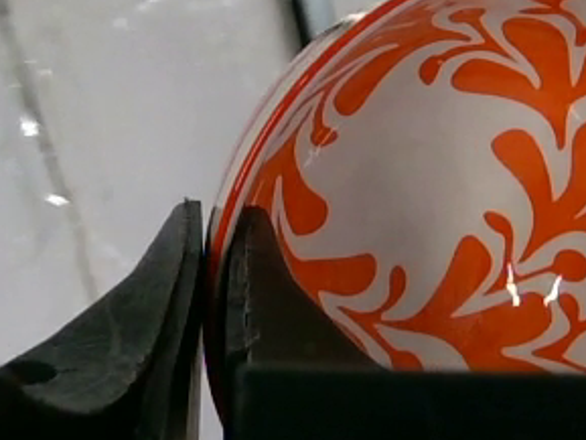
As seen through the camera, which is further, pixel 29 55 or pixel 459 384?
pixel 29 55

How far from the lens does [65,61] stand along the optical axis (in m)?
0.253

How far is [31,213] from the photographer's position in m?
0.278

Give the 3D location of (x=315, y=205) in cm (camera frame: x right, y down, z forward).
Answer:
(0.4, -0.3, 16.1)

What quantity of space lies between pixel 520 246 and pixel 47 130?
16.2 cm

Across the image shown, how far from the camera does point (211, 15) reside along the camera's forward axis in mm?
236

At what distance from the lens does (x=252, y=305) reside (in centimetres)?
9.6

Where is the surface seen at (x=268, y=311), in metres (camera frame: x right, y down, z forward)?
(-0.003, 0.010, 0.094)

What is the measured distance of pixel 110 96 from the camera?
0.831 ft

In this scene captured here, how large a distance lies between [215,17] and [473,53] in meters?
0.102

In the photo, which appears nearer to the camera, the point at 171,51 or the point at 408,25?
the point at 408,25

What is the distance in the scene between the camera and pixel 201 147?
252 mm

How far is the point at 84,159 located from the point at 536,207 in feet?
0.500

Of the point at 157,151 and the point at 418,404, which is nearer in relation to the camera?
the point at 418,404

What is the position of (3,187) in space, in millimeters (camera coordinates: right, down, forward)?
(-103, -11, 278)

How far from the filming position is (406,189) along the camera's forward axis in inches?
6.62

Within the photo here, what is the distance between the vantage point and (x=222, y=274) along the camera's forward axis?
0.110m

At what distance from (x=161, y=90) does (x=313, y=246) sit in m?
0.107

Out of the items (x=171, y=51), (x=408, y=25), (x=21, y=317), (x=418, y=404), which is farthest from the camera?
(x=21, y=317)

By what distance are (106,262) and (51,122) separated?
5.2 centimetres

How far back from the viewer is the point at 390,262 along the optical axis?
17.2 cm

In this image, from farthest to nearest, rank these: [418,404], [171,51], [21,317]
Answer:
[21,317] → [171,51] → [418,404]
